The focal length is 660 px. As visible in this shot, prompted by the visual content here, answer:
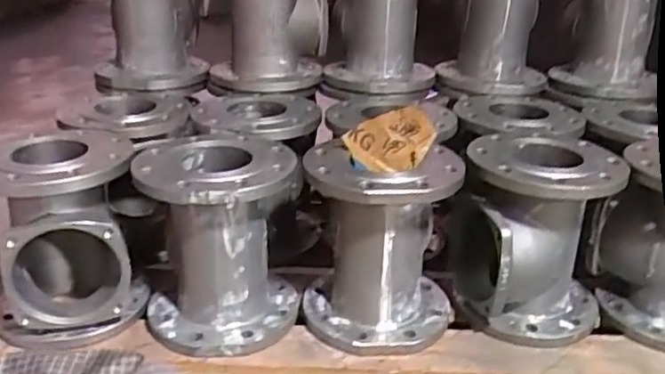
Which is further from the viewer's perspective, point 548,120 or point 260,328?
point 548,120

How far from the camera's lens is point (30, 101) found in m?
2.347

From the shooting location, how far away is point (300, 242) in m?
1.096

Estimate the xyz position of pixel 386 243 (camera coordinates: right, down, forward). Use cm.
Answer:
(6.9, 7.3, 84.9)

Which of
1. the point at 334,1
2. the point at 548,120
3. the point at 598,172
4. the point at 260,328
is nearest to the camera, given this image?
the point at 598,172

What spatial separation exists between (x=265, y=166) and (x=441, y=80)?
1.472ft

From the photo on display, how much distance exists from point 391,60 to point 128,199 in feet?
1.733

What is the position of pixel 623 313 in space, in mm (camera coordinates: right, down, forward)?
(415, 181, 937)

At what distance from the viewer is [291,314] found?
3.106 ft

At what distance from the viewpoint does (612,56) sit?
1.169m

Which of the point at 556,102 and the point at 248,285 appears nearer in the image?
the point at 248,285

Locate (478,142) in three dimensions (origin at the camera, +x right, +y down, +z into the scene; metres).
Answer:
(0.208, -0.064, 0.933)

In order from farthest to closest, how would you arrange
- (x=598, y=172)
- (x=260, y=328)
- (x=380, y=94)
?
(x=380, y=94)
(x=260, y=328)
(x=598, y=172)

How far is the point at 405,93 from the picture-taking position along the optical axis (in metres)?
1.128

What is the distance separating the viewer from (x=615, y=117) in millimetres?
1059

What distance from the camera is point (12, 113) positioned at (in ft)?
7.363

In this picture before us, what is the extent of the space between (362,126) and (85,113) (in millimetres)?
471

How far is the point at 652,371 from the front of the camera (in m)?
0.849

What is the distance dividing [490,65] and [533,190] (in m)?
0.414

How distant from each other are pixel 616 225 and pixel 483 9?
0.440m

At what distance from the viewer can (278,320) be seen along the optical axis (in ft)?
3.066

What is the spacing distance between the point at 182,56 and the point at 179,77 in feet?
0.277

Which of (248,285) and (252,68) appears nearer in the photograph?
(248,285)
